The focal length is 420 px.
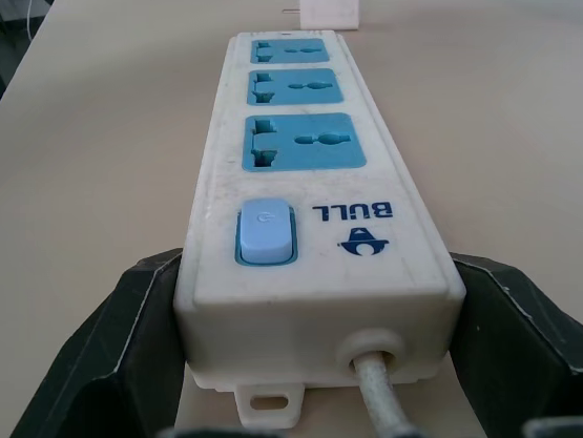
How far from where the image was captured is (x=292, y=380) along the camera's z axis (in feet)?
0.286

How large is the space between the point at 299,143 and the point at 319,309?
0.203 feet

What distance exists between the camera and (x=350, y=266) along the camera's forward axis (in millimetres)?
81

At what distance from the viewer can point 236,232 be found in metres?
0.089

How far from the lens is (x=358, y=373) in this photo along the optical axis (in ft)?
0.264

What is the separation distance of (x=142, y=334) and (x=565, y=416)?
6.4 cm

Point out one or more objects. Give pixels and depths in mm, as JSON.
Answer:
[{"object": "blue switch", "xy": [264, 234], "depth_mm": 83}]

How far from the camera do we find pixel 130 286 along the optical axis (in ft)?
0.239

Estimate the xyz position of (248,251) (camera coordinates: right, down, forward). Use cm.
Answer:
(-0.8, 0.6, 8.1)

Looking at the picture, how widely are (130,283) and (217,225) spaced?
0.078 ft

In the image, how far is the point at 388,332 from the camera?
7.9cm

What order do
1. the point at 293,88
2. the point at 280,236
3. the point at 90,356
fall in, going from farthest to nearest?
the point at 293,88 > the point at 280,236 > the point at 90,356

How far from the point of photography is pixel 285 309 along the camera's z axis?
7.5cm

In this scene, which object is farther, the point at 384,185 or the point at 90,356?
the point at 384,185

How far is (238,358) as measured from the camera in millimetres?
83

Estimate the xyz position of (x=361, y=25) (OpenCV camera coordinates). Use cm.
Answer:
(5.5, -15.1, 32.5)

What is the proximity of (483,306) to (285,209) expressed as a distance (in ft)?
0.139
